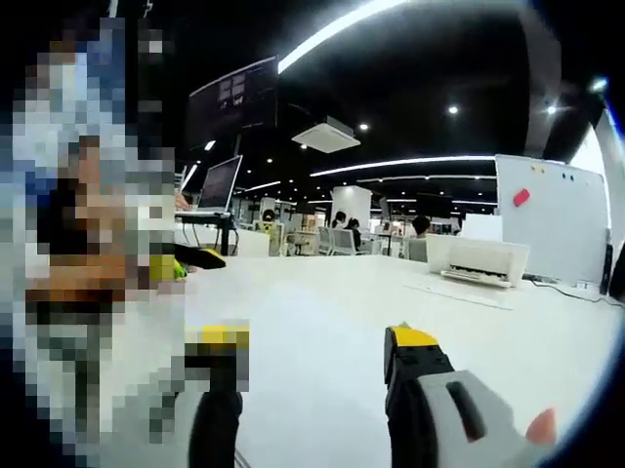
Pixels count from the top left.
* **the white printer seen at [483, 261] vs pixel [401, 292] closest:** pixel [401, 292]
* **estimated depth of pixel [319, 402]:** 11.0 centimetres
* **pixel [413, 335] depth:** 9.0 centimetres
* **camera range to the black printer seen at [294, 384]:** black printer not found
